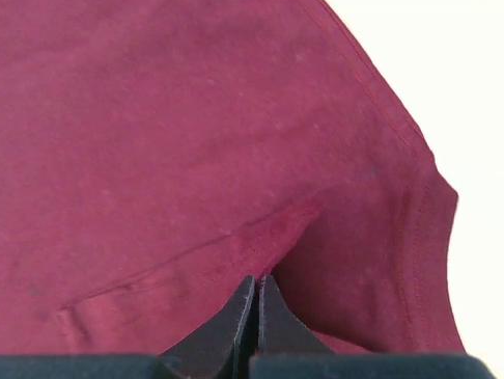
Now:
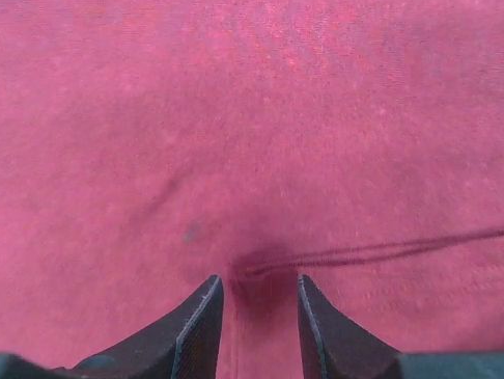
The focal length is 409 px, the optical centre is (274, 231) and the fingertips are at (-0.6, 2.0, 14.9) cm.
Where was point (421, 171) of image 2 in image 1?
[142, 221]
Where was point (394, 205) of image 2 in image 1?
[136, 245]
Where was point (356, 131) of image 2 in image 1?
[98, 207]
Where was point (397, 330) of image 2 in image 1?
[165, 327]
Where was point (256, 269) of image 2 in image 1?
[73, 303]
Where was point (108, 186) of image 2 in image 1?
out of view
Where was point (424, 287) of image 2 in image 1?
[169, 293]
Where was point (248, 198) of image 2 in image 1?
[57, 263]
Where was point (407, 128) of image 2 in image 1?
[124, 197]
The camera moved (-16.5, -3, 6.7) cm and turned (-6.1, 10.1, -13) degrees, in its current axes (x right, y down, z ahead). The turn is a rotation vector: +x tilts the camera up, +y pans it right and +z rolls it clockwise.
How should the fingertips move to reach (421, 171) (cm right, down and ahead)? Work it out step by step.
Same point in image 1: (142, 221)
Lens distortion: small
Corrected for the turn = (142, 221) rotated by (6.1, -10.1, 13) degrees = (66, 134)
Shift in x = 66 - 421 = -355 px
Pixels from centre = 66 - 274 = -208 px
Depth = (focal length * move right - pixels from centre * move ahead) / shift = (409 * (-16.5) - (-208) * 6.7) / (-355) = (-6748.5 - (-1393.6)) / (-355) = -5354.9 / (-355) = 15.1 cm
Right of the camera = (x - centre x) * depth / focal length = (421 - 274) * 15.1 / 409 = 5.4 cm
Down from the camera = (y - centre y) * depth / focal length = (171 - 231) * 15.1 / 409 = -2.2 cm
Offset = (right, down, depth) - fingertips = (5.4, -2.2, 15.1) - (-0.6, 2.0, 14.9) = (6.0, -4.2, 0.2) cm
Would closing now pinch that exact spot? no
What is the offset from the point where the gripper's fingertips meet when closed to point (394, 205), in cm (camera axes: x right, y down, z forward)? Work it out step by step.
Same point in image 1: (136, 245)
Lens distortion: small
Corrected for the turn = (136, 245) rotated by (6.1, -10.1, 13) degrees = (55, 158)
Shift in x = 55 - 394 = -339 px
Pixels from centre = 55 - 274 = -219 px
Depth = (focal length * move right - pixels from centre * move ahead) / shift = (409 * (-16.5) - (-219) * 6.7) / (-339) = (-6748.5 - (-1467.3)) / (-339) = -5281.2 / (-339) = 15.6 cm
Right of the camera = (x - centre x) * depth / focal length = (394 - 274) * 15.6 / 409 = 4.6 cm
Down from the camera = (y - centre y) * depth / focal length = (205 - 231) * 15.6 / 409 = -1.0 cm
Offset = (right, down, depth) - fingertips = (4.6, -1.0, 15.6) - (-0.6, 2.0, 14.9) = (5.2, -3.0, 0.7) cm
Would closing now pinch that exact spot? no
